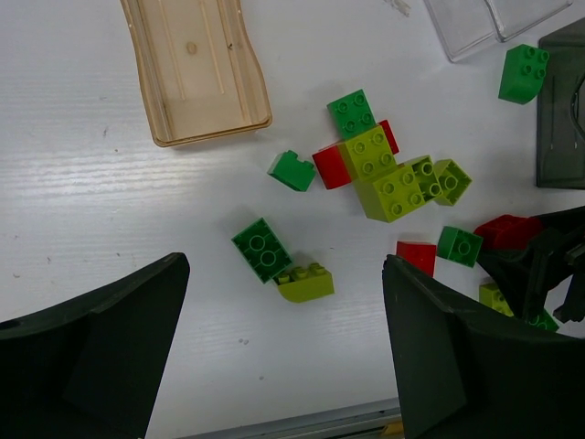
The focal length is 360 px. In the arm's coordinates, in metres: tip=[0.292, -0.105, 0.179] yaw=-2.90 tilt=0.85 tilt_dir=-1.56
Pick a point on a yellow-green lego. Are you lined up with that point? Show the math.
Yellow-green lego: at (302, 285)
Where the gripper would land if lowered vertically: (241, 231)
Offset right in the picture: about 0.048 m
Offset up in the picture: about -0.046 m
Picture right, in the arm's axes = (cos(yaw), sin(yaw)) = (cos(-2.90), sin(-2.90)) = (-0.971, -0.239)
Picture up, in the arm's axes = (-sin(yaw), cos(yaw)) = (0.239, -0.971)
Move = offset right * picture right + offset up * picture up = 0.048 * (-0.971, -0.239) + (-0.046) * (0.239, -0.971) = (-0.058, 0.033) m
New position = tip + move = (0.292, -0.105) + (-0.058, 0.033) = (0.234, -0.072) m
Length of the move = sqrt((-0.058)^2 + 0.033^2) = 0.067 m
Lined up (within 0.02 m)? 0.067 >= 0.02, so no
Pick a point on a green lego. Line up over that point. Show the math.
Green lego: at (526, 61)
Where the gripper would land if lowered vertically: (241, 231)
Offset right in the picture: about 0.272 m
Offset up in the picture: about 0.160 m
Picture right, in the arm's axes = (cos(yaw), sin(yaw)) = (cos(-2.90), sin(-2.90)) = (-0.971, -0.239)
Picture up, in the arm's axes = (-sin(yaw), cos(yaw)) = (0.239, -0.971)
Move = offset right * picture right + offset up * picture up = 0.272 * (-0.971, -0.239) + 0.160 * (0.239, -0.971) = (-0.226, -0.220) m
New position = tip + move = (0.292, -0.105) + (-0.226, -0.220) = (0.066, -0.325) m
Length of the move = sqrt((-0.226)^2 + (-0.220)^2) = 0.315 m
Lined up before moving (within 0.02 m)? 0.315 >= 0.02, so no
